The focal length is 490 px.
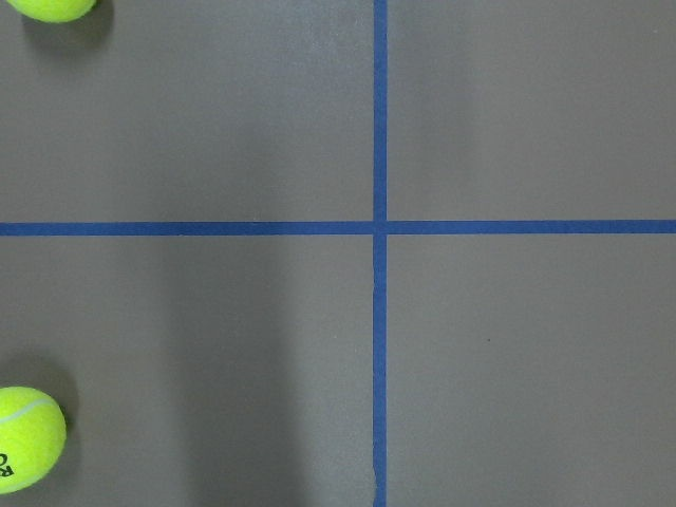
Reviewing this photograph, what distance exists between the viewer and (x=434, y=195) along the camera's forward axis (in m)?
0.363

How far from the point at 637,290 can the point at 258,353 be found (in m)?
0.288

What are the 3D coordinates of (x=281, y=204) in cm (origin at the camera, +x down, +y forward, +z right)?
(-3.5, 36.4, -4.2)

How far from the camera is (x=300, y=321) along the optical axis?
366mm

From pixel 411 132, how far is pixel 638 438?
0.288 m

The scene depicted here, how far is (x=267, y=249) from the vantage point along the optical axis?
1.197ft

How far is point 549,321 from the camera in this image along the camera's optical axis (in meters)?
0.365

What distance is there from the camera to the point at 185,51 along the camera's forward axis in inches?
14.22

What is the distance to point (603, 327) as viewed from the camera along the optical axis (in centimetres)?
36.5

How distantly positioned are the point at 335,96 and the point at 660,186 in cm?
25.1

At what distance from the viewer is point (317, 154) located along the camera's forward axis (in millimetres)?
363

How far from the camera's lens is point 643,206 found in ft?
1.189

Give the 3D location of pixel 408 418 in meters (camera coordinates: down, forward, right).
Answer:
(0.126, 0.368, 0.053)

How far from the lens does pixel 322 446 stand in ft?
1.209

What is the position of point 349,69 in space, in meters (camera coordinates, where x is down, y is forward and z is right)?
(-0.135, 0.361, 0.008)

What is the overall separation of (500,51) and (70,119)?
32.3cm

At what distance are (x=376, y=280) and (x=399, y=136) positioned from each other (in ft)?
0.355

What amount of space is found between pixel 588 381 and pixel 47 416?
1.282ft
